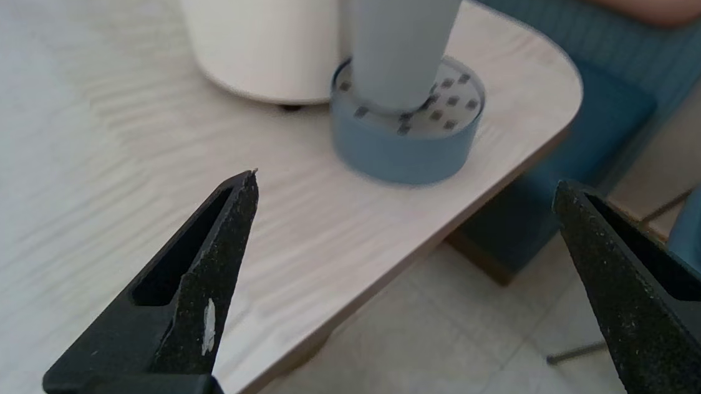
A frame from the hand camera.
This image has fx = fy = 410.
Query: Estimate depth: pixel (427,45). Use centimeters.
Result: The camera is 26.3 centimeters from pixel (427,45).
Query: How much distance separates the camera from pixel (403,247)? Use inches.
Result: Pixel (403,247) sits about 10.9 inches away.
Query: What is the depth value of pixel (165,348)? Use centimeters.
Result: That's 7.2 centimeters.
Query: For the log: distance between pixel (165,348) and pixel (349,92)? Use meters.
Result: Estimated: 0.261 meters.
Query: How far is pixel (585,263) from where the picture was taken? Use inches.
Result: Approximately 4.1 inches.
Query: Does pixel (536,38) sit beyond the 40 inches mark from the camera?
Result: No
